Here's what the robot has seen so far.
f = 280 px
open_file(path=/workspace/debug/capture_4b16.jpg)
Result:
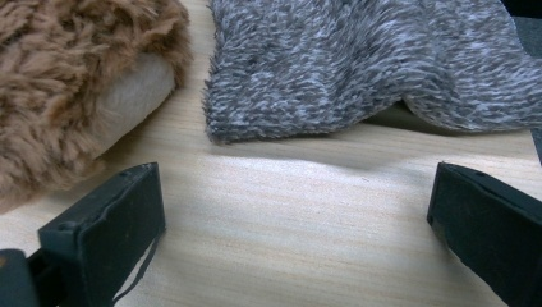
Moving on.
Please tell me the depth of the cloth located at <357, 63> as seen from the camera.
About 97mm.
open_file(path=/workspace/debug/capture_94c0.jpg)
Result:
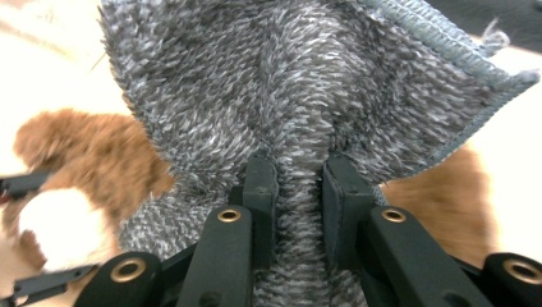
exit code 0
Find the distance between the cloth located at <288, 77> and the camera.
About 92mm.
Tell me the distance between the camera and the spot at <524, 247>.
About 226mm.
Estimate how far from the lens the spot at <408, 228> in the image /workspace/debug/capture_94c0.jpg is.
About 66mm.
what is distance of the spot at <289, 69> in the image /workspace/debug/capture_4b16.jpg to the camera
About 108mm.
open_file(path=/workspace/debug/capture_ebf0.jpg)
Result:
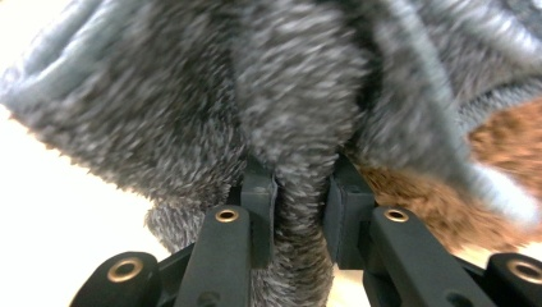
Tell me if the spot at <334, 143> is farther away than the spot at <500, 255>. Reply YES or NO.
YES.
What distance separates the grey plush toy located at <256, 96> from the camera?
About 79mm.
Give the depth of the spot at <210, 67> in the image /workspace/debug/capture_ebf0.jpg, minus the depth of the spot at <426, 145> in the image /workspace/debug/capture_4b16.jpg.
-35mm.
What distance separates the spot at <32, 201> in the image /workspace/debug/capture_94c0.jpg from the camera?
About 164mm.
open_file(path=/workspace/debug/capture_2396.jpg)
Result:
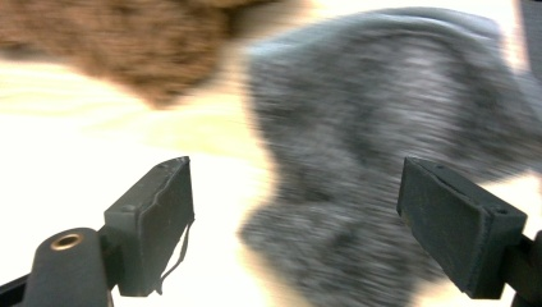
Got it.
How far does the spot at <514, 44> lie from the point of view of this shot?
About 196mm.
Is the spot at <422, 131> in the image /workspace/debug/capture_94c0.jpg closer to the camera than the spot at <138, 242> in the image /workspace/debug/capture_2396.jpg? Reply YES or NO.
NO.
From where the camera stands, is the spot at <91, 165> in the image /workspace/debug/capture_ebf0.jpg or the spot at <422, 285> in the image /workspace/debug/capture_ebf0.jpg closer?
The spot at <422, 285> in the image /workspace/debug/capture_ebf0.jpg.
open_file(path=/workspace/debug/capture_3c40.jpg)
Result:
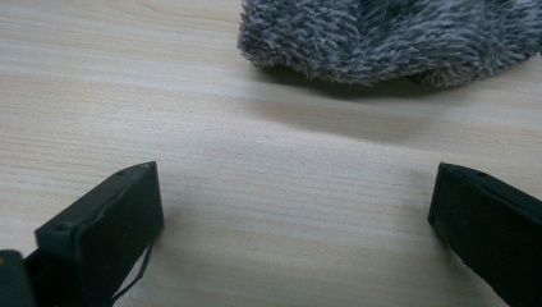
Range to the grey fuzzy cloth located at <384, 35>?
About 107mm.
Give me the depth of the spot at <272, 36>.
About 103mm.
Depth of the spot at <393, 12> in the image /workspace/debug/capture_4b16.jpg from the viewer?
About 99mm.
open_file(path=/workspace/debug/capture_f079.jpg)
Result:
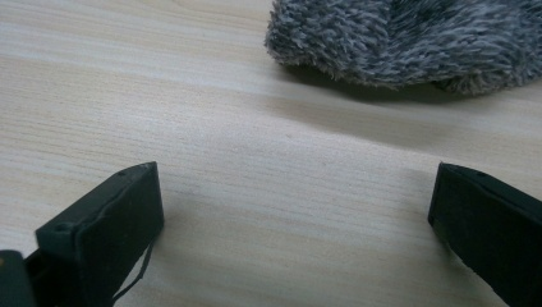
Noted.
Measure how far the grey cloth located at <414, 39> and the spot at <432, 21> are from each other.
About 10mm.
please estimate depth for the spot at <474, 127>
About 118mm.
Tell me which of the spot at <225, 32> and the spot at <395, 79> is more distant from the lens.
The spot at <225, 32>.
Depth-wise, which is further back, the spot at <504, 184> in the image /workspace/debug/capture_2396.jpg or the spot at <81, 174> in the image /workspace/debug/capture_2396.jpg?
The spot at <81, 174> in the image /workspace/debug/capture_2396.jpg.
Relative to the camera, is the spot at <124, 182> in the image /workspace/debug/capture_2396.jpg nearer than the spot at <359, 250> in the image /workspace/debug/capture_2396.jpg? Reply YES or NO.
NO.
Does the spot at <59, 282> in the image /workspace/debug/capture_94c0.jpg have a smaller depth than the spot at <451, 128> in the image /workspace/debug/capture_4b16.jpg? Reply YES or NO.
NO.
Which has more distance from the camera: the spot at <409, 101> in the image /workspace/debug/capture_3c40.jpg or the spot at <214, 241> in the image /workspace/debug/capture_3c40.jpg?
The spot at <409, 101> in the image /workspace/debug/capture_3c40.jpg.
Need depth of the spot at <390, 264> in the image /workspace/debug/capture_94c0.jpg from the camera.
About 59mm.
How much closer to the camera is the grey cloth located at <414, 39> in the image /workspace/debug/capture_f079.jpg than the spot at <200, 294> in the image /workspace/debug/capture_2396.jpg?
50mm.
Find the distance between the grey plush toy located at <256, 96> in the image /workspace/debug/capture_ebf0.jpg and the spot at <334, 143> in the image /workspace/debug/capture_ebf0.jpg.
About 27mm.
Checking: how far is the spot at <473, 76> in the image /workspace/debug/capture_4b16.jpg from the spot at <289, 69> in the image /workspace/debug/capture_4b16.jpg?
About 74mm.
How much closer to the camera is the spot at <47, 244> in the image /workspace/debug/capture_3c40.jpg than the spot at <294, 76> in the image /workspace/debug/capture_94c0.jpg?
38mm.
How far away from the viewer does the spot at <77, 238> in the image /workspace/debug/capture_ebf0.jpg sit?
About 180mm.
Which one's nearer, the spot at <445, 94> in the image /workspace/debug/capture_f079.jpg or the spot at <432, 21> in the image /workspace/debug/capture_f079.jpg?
The spot at <432, 21> in the image /workspace/debug/capture_f079.jpg.
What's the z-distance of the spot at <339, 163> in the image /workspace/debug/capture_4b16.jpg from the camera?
About 110mm.
